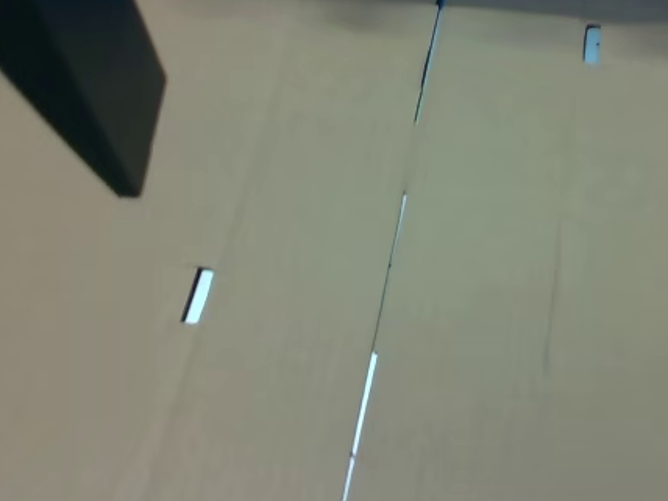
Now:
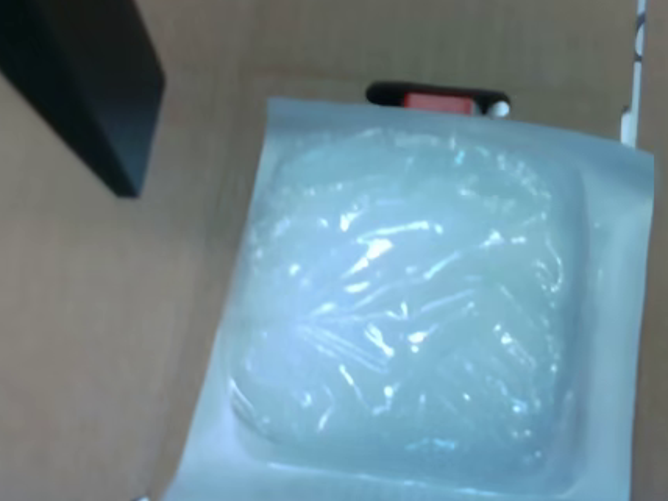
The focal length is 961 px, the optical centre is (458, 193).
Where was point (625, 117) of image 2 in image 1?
out of view
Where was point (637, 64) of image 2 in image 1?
out of view
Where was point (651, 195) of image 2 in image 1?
out of view
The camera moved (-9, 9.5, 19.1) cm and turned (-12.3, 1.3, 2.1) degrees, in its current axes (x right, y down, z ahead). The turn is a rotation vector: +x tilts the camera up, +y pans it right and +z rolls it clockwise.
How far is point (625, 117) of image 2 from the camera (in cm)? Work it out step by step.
Match in image 1: out of view, so can't triangulate
Estimated depth ≈ 18.3 cm
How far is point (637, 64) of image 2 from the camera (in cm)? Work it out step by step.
Match in image 1: out of view, so can't triangulate
Estimated depth ≈ 18.8 cm
